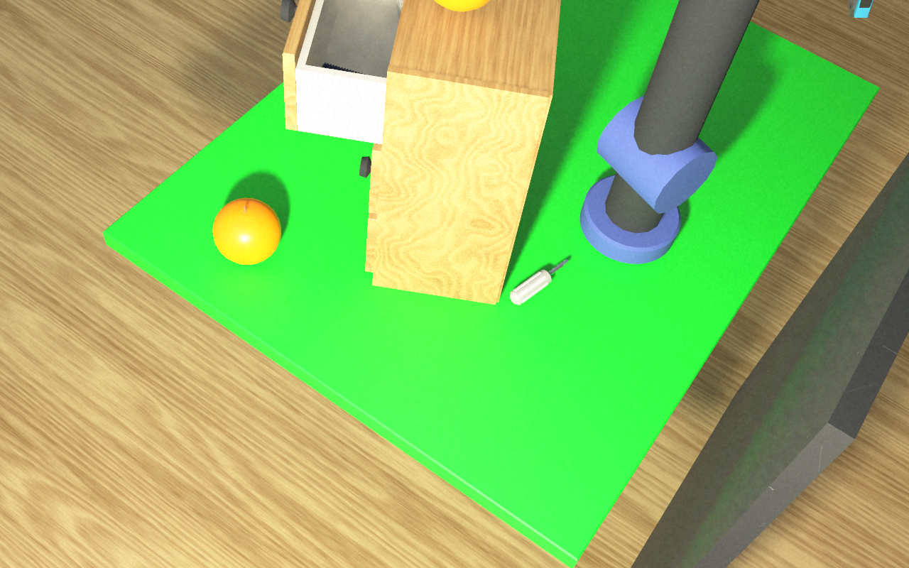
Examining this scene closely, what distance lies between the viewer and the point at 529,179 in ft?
3.506

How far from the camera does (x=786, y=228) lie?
138.5cm

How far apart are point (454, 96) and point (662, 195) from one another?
1.116ft

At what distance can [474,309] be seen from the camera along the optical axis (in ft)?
4.123

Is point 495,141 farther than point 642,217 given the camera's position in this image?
No

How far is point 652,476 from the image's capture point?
2174mm

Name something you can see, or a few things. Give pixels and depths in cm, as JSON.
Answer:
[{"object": "screwdriver", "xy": [534, 285], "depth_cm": 126.2}]

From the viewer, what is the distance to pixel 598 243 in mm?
1314

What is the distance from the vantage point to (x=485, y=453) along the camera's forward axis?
1148mm

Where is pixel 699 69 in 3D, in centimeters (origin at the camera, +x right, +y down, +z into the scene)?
(26.0, -22.7, 107.1)

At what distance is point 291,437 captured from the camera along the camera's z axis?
2.136 metres

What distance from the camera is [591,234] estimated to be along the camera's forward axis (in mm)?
1318

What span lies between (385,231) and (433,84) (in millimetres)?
245

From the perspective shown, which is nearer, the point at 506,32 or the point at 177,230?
the point at 506,32

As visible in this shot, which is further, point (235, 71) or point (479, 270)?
point (235, 71)

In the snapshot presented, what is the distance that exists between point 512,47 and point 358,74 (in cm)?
15.5

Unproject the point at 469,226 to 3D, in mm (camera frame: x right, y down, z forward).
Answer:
(16, -65, 1140)

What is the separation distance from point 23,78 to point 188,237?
1.630 metres
